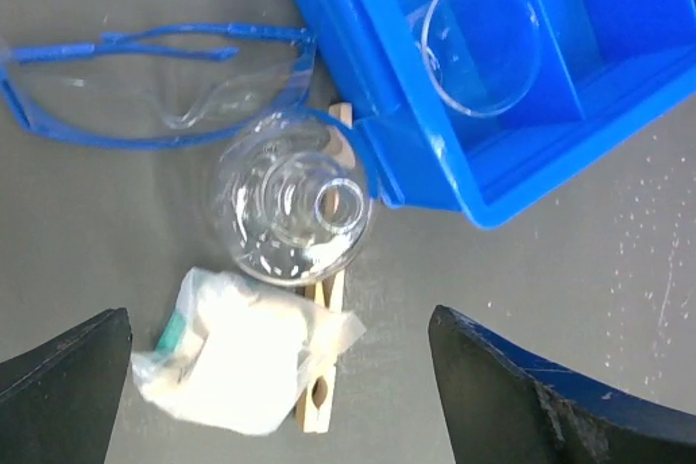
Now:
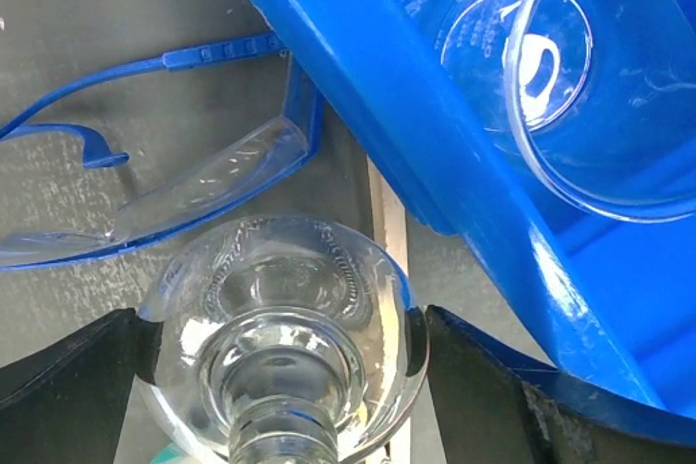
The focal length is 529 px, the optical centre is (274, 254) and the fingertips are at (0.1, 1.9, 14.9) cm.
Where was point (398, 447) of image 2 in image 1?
[336, 288]
